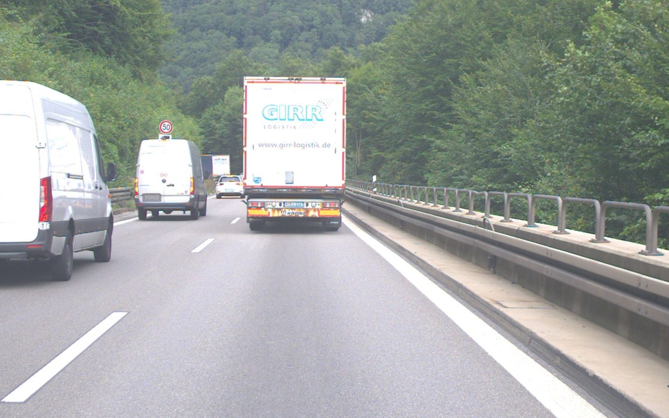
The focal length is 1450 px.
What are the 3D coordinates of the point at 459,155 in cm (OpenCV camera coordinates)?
(639, -272, 7456)

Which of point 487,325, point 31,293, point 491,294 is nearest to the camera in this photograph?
point 487,325

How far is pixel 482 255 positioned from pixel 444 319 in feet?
24.7

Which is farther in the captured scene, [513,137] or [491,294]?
[513,137]

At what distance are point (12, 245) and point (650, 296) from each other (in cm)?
861

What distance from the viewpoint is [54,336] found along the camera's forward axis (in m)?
13.3

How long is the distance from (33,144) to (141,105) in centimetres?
5528

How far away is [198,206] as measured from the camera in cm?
4562

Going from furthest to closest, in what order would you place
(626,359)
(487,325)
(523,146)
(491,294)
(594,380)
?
1. (523,146)
2. (491,294)
3. (487,325)
4. (626,359)
5. (594,380)

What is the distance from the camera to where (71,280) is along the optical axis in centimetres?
1932

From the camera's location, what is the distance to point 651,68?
28884mm

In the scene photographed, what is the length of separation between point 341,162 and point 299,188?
3.87 feet

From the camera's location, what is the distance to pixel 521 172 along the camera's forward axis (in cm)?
5284

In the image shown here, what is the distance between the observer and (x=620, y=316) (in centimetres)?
1272

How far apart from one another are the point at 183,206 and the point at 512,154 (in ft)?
51.7

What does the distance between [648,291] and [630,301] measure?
0.67 meters

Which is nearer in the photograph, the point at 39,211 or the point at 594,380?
the point at 594,380

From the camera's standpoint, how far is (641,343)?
11.9 metres

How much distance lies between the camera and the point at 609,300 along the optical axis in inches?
484

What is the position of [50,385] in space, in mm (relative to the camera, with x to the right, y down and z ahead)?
(-2008, 1246, 10302)

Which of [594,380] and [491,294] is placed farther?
[491,294]

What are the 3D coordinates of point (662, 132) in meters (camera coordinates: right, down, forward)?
(7.13, -1.66, 31.59)

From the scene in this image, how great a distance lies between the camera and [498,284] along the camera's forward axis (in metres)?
18.3
